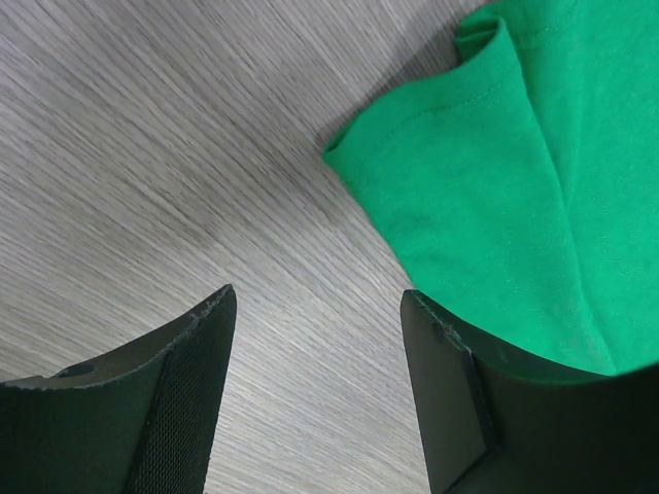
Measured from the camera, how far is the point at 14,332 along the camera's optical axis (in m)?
0.159

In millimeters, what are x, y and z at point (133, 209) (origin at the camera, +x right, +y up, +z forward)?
(-75, 15, 153)

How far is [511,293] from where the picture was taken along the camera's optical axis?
22.7 cm

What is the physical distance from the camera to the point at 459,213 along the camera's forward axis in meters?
0.194

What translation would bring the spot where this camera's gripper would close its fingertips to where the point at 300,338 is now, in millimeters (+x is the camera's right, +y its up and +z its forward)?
(-12, -26, 51)

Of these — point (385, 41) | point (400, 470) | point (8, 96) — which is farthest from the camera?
point (400, 470)

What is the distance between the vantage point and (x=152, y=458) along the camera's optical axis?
77mm

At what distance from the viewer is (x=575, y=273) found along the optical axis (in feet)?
0.750

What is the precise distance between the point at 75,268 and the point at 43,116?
0.056m

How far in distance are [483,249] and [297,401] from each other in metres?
0.127

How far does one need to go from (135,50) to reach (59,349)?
12.3 centimetres

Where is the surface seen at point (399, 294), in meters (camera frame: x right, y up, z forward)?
(0.035, -0.023, 0.207)

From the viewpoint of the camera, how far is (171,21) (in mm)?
133

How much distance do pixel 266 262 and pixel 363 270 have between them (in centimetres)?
4.7

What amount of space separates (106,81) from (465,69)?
4.98 inches

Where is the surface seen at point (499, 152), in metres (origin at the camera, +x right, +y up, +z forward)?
(0.077, 0.044, 0.183)

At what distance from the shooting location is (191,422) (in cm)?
9.9

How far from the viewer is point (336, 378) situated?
21.8 cm

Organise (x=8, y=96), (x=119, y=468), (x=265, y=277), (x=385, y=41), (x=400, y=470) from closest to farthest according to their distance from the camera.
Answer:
(x=119, y=468) < (x=8, y=96) < (x=385, y=41) < (x=265, y=277) < (x=400, y=470)

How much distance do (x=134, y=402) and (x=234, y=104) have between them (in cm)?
11.3

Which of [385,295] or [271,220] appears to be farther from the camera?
[385,295]

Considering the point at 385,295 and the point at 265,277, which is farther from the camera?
the point at 385,295

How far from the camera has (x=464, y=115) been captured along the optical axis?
6.51 inches

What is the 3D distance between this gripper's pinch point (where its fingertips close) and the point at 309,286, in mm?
41

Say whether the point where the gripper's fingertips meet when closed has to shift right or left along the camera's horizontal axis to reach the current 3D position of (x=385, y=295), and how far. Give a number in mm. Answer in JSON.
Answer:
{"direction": "right", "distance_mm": 31}

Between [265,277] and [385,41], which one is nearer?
[385,41]

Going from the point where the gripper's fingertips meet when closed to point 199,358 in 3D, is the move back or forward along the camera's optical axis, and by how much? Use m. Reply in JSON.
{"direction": "back", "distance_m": 0.044}
